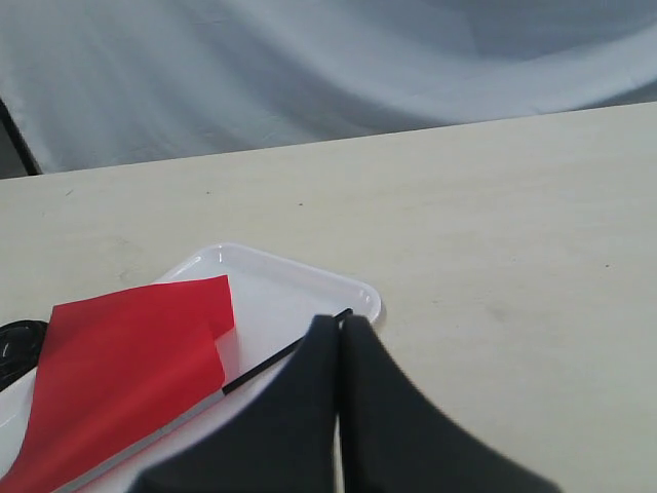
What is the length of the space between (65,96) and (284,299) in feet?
3.381

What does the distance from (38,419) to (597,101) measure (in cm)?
129.5

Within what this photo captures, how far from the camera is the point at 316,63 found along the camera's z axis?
1.133 metres

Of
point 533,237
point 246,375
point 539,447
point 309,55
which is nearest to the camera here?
point 539,447

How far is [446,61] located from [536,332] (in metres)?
0.913

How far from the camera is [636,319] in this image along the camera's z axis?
1.202 ft

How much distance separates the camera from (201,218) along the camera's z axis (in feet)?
1.873

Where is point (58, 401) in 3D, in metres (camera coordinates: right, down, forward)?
(-0.177, 0.115, 0.336)

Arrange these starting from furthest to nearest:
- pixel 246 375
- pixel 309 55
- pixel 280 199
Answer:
pixel 309 55 > pixel 280 199 > pixel 246 375

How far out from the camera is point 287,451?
0.062m

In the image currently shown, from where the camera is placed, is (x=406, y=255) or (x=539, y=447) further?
(x=406, y=255)

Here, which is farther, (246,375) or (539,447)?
(246,375)

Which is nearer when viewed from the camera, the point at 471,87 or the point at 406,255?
the point at 406,255

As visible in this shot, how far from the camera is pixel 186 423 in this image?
13.35 inches

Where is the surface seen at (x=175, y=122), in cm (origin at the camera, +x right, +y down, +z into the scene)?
(-36.5, -24.8, 121.8)

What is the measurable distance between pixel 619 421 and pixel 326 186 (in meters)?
0.378

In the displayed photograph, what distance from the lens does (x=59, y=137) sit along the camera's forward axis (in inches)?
49.49

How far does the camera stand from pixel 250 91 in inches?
46.09

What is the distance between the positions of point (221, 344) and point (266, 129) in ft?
2.893

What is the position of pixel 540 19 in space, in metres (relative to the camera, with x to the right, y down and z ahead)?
(0.469, -0.455, 1.123)

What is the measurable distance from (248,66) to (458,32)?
47.0 cm

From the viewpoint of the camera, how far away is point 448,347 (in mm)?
366

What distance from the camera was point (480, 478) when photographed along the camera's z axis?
0.181 feet
